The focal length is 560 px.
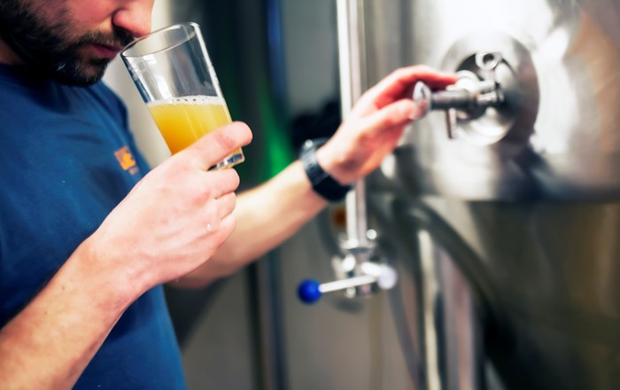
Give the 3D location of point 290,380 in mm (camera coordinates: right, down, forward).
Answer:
(-39, 366, 1104)

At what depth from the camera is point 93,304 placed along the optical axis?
0.49m

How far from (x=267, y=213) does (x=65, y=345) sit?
415mm

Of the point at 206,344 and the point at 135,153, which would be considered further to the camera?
the point at 206,344

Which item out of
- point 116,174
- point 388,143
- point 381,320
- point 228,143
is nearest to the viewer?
point 228,143

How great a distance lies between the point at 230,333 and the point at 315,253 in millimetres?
229

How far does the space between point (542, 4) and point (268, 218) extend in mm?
465

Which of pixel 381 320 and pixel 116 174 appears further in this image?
pixel 381 320

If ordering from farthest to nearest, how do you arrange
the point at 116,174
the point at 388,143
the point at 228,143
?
the point at 388,143
the point at 116,174
the point at 228,143

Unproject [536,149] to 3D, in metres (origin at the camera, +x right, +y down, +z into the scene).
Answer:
(0.27, -0.05, 0.66)

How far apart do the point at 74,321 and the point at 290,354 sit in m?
0.67

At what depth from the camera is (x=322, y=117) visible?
1013 millimetres

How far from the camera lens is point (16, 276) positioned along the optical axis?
0.53 meters

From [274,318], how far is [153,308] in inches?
17.3

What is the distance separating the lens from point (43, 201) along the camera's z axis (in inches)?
22.2

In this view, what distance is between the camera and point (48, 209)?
56 centimetres

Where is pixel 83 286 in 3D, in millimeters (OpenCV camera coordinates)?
(-195, 79, 483)

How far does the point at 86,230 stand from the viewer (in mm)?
588

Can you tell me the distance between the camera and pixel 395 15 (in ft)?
2.74

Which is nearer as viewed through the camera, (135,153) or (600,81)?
(600,81)

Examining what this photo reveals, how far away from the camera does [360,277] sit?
0.92m

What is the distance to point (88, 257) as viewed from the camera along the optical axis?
488mm

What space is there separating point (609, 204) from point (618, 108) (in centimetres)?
11
